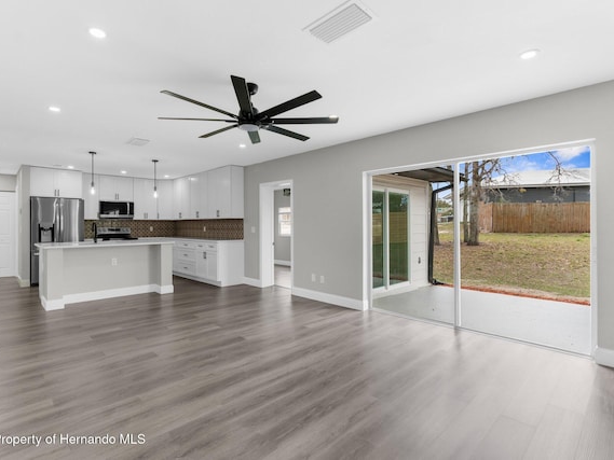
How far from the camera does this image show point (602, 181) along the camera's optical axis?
10.3 feet

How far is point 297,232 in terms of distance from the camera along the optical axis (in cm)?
601

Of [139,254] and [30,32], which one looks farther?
[139,254]

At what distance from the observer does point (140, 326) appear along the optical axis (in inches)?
161

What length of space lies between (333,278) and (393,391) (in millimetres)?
2875

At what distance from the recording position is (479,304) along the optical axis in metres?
4.47

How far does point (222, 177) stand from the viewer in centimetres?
712

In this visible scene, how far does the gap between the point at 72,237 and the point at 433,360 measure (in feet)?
24.7

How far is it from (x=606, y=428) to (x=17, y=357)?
4.75 metres

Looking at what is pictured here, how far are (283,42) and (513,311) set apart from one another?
4180mm

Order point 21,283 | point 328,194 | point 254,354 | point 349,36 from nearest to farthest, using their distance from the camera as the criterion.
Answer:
1. point 349,36
2. point 254,354
3. point 328,194
4. point 21,283

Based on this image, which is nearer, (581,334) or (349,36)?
(349,36)

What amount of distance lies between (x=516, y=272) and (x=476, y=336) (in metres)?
0.96

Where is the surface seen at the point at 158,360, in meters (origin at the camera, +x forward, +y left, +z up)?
(3.09, 1.41, -1.24)

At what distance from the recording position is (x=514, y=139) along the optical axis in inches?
142

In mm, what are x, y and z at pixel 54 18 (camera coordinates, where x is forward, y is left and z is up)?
(2049, 1606, 1343)

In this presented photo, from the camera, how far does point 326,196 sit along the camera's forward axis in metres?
5.50

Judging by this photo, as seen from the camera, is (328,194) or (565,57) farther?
(328,194)

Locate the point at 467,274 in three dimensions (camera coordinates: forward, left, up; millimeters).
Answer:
(4233, -2003, -554)

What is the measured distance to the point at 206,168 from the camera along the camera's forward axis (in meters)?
7.30

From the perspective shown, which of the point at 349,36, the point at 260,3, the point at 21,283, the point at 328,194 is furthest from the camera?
the point at 21,283

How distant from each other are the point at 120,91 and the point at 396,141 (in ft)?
11.0

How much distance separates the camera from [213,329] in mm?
4043
